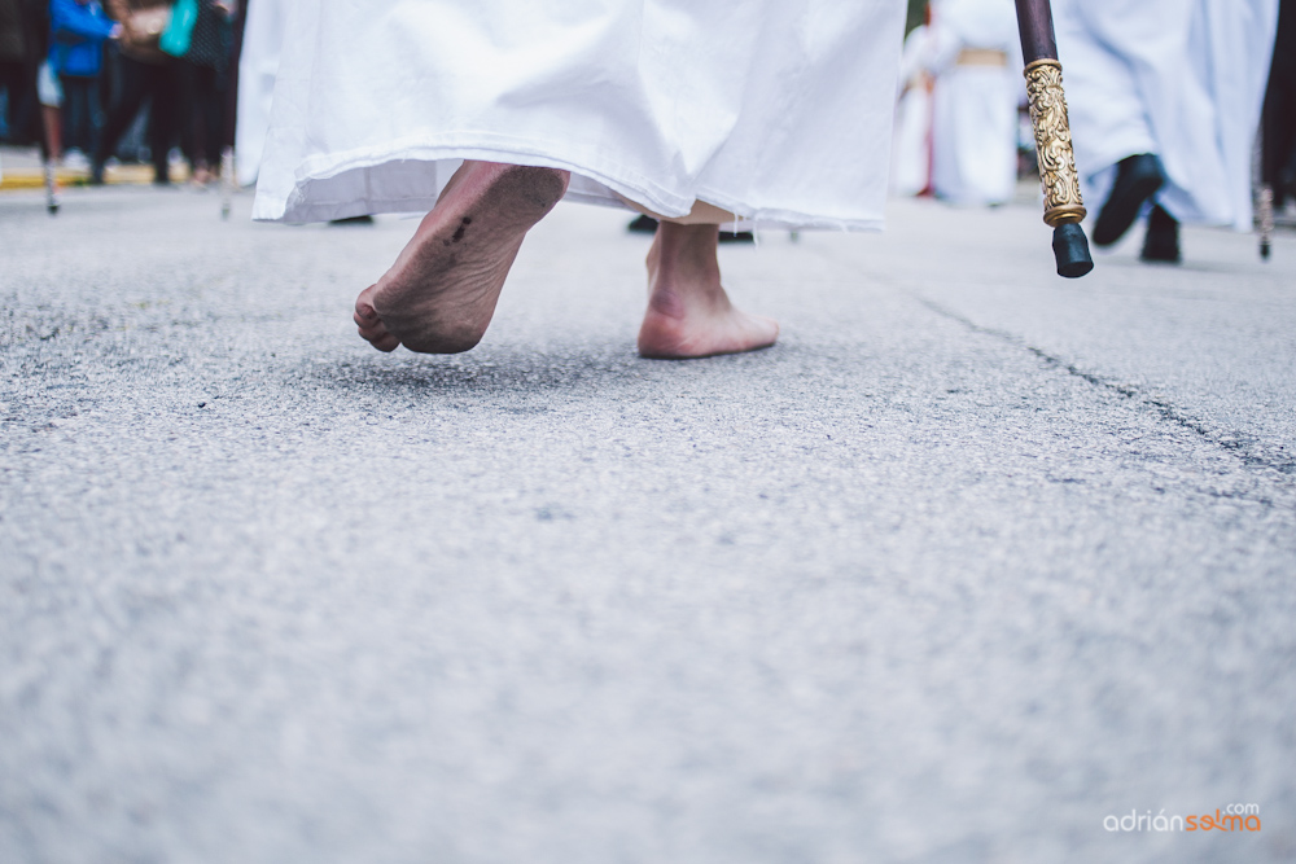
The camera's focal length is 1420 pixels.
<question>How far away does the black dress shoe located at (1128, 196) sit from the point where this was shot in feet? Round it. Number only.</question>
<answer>10</answer>
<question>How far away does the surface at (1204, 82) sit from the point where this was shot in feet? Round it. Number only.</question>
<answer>11</answer>
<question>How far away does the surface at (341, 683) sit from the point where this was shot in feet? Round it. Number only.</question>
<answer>5</answer>
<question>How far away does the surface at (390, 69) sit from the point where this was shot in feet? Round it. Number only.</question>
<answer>6</answer>
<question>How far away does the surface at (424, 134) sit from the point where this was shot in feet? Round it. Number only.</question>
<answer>6</answer>
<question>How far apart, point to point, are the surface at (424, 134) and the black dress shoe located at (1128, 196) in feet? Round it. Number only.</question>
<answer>6</answer>
